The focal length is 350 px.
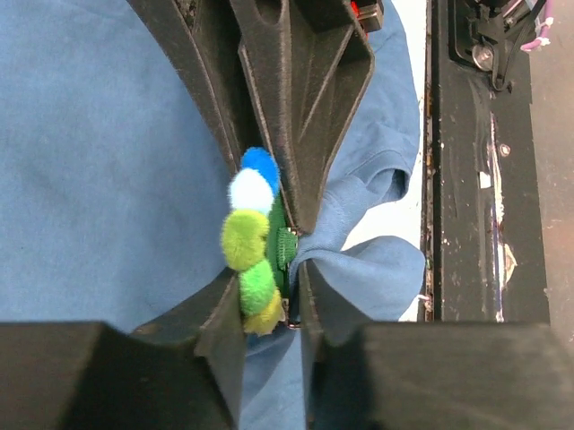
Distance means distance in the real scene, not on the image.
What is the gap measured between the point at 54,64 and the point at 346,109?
0.579 ft

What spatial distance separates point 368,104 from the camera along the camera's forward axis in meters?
0.27

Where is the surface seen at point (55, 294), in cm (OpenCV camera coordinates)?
(-12.1, 3.9, 17.9)

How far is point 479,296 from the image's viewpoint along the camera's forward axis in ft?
0.96

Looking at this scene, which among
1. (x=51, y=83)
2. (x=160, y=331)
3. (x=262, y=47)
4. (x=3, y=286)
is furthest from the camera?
(x=51, y=83)

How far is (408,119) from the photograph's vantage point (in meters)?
0.28

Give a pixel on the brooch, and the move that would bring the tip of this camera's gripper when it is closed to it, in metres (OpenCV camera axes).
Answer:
(252,242), offset (-0.005, -0.012, -0.043)

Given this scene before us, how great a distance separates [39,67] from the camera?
199 mm

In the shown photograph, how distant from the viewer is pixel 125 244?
0.644 ft

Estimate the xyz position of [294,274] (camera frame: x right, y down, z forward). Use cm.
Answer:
(0.2, 2.2, 14.1)

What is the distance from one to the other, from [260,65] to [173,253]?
132 millimetres

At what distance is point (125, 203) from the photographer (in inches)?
7.90

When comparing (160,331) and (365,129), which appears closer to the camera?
(160,331)

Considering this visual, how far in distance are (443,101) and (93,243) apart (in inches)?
12.30

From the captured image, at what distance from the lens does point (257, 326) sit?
0.392ft

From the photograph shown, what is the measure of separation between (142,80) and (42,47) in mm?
55

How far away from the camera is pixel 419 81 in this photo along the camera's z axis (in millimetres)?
324

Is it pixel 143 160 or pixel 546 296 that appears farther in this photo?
pixel 546 296
